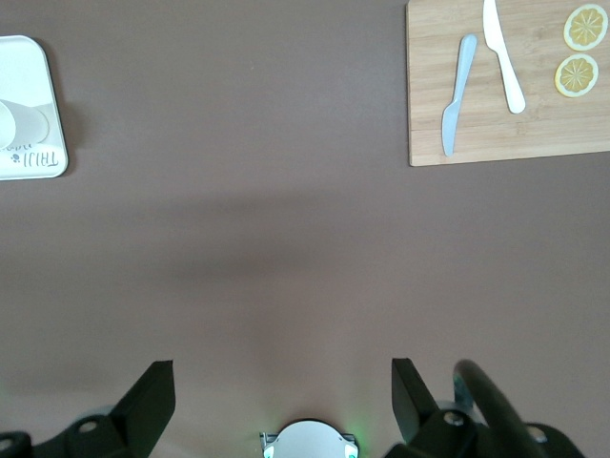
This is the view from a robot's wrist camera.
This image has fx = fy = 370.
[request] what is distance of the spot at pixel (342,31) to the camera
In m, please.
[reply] 0.553
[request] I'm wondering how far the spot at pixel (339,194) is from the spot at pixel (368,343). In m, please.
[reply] 0.281
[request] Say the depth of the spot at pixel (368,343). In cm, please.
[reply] 67.4
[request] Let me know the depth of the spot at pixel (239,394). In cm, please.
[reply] 71.5
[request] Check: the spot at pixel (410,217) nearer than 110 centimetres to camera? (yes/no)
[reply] Yes.
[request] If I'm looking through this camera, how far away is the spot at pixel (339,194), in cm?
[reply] 61.2
